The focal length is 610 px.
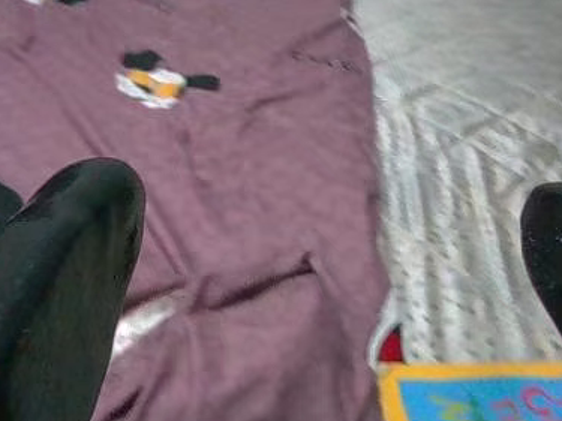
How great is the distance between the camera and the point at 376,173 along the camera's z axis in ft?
2.051

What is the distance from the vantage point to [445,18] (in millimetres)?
993

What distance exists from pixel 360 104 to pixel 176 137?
0.233 meters

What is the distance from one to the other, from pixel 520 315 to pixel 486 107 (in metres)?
0.347

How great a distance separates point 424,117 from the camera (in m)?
0.754

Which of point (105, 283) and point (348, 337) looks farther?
point (348, 337)

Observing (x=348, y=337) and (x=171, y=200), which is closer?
(x=348, y=337)

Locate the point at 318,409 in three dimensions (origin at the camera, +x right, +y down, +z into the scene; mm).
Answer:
(24, 125, 399)

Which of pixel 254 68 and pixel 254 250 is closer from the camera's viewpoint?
pixel 254 250

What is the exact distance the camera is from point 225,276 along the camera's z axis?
41.5cm

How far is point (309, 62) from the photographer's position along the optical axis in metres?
0.792

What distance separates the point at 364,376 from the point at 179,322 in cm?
13.6

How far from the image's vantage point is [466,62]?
87.7cm

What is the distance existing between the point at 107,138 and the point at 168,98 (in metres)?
0.104

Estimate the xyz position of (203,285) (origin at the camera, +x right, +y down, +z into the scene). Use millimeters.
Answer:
(-51, 49, 411)

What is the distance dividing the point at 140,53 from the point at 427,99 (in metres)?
0.381

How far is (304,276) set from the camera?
0.438 meters

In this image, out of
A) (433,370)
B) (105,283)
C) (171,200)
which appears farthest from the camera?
(171,200)

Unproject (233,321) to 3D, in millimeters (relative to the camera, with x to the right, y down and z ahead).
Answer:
(-31, 72, 408)

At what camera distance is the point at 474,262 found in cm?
57.2

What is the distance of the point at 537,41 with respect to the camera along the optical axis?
3.129 feet

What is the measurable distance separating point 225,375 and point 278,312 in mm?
57

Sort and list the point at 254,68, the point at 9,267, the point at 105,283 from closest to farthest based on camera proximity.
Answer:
the point at 9,267, the point at 105,283, the point at 254,68
